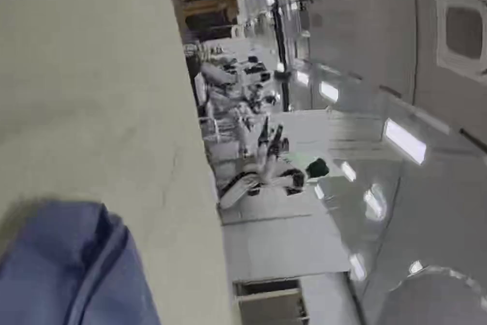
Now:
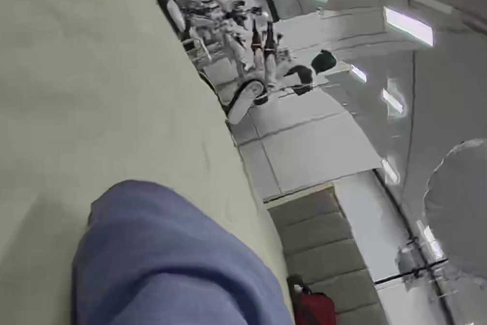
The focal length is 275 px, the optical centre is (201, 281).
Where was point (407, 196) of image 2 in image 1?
[367, 298]
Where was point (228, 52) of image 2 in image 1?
[235, 134]
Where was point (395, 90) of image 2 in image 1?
[378, 193]
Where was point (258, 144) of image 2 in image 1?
[241, 227]
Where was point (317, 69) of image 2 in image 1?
[311, 175]
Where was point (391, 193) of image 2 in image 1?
[354, 290]
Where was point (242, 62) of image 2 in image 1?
[245, 147]
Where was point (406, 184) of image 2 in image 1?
[369, 286]
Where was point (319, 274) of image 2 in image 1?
out of view
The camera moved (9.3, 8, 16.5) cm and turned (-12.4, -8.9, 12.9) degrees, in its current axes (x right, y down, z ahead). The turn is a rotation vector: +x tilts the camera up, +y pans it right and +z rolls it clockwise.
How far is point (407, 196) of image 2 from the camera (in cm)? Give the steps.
In image 1: (367, 298)
Lens distortion: too large to triangulate
Depth by eye ≈ 629.5 cm
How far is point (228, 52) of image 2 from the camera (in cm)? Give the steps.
In image 1: (235, 134)
Lens distortion: too large to triangulate
Depth by eye ≈ 272.8 cm
